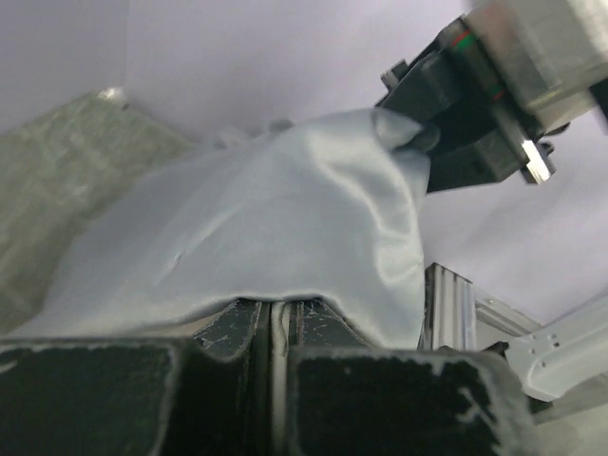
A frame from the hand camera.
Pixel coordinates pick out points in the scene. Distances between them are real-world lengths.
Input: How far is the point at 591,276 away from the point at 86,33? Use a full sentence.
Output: A string stretched from the point at 591,276 to the point at 86,33 would measure 96.4 centimetres.
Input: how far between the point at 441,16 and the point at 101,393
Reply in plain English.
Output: Straight-line distance, the point at 441,16 to the point at 101,393: 58.8 centimetres.
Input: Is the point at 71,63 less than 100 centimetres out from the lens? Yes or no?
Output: Yes
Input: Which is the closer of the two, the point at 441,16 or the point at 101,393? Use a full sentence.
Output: Looking at the point at 441,16 and the point at 101,393, what sits nearer the lens is the point at 101,393.
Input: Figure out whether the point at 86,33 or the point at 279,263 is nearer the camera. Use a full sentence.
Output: Between the point at 279,263 and the point at 86,33, the one more in the foreground is the point at 279,263.
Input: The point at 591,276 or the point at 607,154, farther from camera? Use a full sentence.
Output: Measured from the camera, the farther of the point at 591,276 and the point at 607,154 is the point at 591,276.
